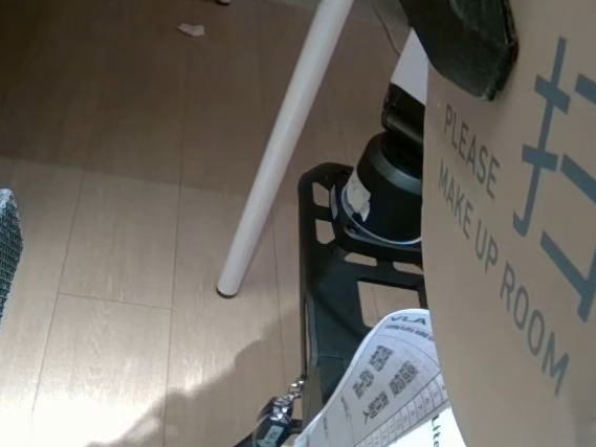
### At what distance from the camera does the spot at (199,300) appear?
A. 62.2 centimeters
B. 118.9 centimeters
B. 118.9 centimeters

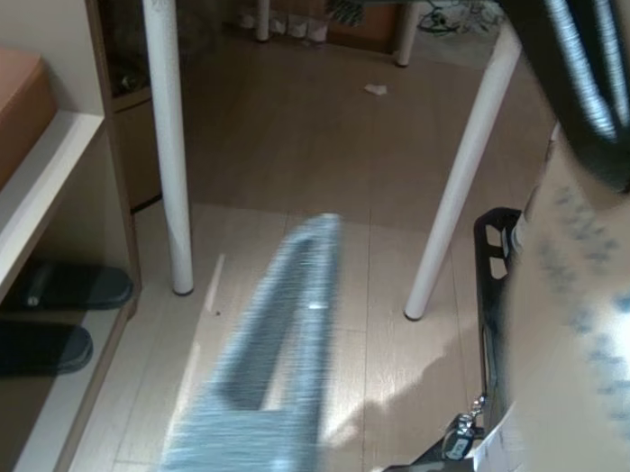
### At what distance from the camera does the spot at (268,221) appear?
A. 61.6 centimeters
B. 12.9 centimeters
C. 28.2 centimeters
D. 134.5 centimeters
D. 134.5 centimeters

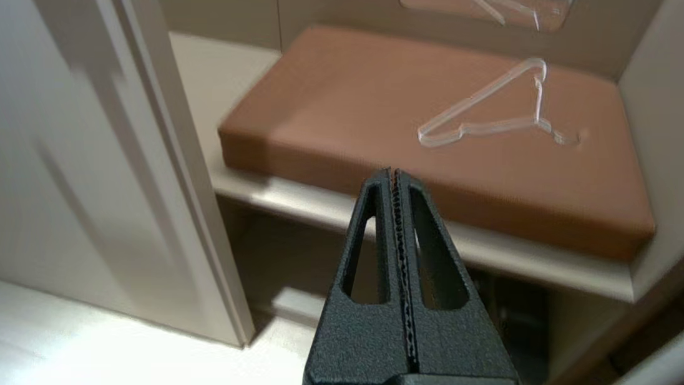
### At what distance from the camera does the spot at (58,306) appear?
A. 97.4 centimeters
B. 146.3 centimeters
A. 97.4 centimeters

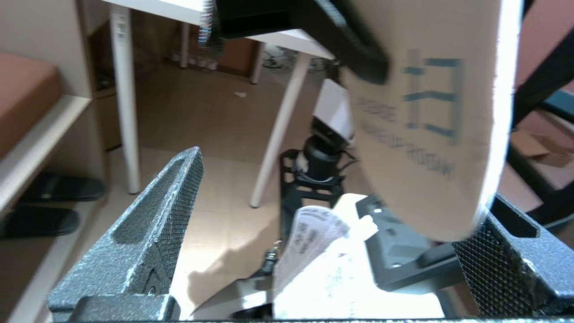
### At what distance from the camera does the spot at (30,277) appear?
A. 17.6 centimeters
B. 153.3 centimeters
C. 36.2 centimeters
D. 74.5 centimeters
D. 74.5 centimeters

